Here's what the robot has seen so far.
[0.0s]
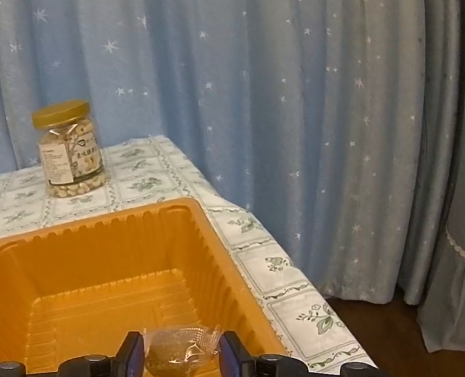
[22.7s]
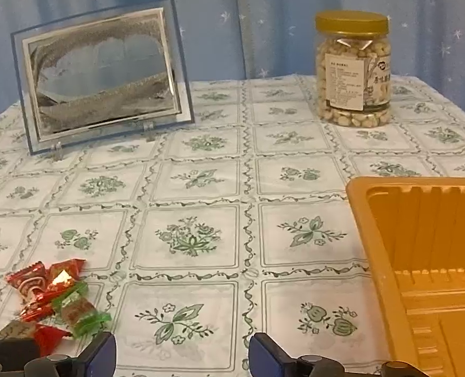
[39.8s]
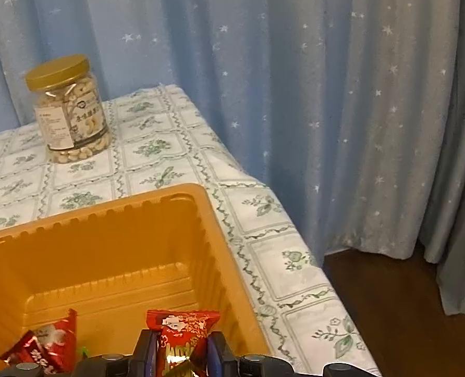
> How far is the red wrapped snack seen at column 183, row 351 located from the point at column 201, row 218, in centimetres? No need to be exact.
17 centimetres.
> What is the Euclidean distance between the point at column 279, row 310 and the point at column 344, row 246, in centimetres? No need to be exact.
113 centimetres.
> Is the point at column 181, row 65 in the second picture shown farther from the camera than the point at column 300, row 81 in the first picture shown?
No.
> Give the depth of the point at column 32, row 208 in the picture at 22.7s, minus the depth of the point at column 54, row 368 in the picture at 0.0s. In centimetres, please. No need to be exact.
10 centimetres.
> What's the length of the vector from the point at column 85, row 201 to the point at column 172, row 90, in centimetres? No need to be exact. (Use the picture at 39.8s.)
36 centimetres.
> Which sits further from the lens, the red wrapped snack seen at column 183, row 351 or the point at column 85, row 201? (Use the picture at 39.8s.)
The point at column 85, row 201.
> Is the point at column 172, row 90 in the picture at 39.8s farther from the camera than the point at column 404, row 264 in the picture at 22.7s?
Yes.
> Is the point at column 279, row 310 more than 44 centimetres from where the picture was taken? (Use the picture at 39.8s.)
No.
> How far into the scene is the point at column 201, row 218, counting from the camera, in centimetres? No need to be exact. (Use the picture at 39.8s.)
30 centimetres.
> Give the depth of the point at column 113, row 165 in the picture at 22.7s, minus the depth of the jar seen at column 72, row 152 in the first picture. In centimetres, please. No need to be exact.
-12 centimetres.
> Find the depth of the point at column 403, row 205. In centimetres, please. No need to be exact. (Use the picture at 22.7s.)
25 centimetres.
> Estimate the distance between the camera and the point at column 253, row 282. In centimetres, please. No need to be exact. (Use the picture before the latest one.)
27 centimetres.
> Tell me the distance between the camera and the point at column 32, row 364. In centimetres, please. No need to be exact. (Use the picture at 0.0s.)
27 centimetres.
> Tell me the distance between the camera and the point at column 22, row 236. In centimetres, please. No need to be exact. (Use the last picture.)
30 centimetres.
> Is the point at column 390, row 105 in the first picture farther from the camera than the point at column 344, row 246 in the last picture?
No.
